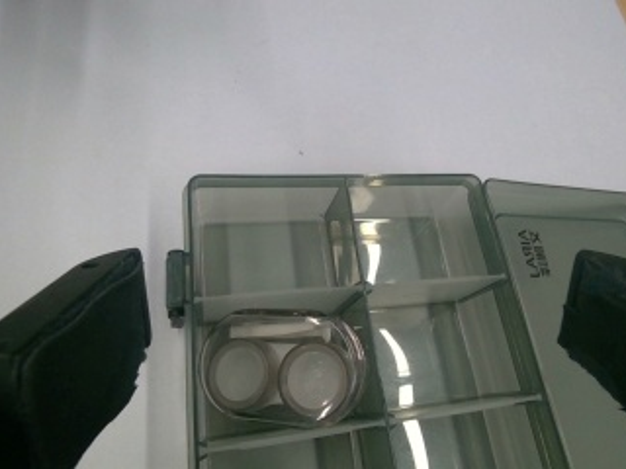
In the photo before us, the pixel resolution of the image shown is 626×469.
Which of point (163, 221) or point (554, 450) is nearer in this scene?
point (554, 450)

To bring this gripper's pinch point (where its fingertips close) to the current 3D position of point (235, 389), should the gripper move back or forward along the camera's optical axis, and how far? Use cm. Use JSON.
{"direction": "forward", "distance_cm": 4.2}

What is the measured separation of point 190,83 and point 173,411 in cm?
16.6

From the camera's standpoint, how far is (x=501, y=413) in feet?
0.64

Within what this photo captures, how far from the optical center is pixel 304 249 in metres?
0.21

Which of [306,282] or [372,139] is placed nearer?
[306,282]

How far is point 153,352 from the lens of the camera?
0.18 m

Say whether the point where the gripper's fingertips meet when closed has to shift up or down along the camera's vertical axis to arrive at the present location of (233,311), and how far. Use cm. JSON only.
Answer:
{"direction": "down", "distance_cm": 2.3}

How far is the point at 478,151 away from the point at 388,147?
0.06m

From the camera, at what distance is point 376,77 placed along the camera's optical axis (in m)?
0.26

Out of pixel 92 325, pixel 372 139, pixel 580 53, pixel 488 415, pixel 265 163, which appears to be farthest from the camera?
pixel 580 53

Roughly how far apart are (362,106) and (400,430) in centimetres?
17.4

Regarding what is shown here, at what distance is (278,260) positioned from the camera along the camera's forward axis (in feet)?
0.67

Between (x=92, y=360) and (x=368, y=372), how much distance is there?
0.11 metres

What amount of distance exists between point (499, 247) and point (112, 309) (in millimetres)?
161

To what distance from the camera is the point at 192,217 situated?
16.0 cm

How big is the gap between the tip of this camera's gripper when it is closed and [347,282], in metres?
0.08

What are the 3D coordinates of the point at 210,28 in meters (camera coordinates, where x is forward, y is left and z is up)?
(0.249, 0.060, 0.121)

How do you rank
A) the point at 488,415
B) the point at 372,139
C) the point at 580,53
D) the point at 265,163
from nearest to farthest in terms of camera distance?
1. the point at 488,415
2. the point at 265,163
3. the point at 372,139
4. the point at 580,53

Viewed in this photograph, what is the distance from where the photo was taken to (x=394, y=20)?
0.929 feet

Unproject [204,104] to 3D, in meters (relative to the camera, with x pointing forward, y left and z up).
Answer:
(0.228, 0.058, 0.070)

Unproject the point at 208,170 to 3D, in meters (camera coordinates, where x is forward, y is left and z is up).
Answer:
(0.214, 0.053, 0.032)

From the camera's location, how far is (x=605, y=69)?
0.31 m

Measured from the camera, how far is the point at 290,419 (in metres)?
0.15

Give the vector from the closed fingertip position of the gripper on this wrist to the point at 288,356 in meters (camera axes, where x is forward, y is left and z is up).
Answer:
(0.040, 0.018, -0.037)

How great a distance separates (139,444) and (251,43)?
21.5 cm

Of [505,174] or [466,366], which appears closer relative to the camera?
[466,366]
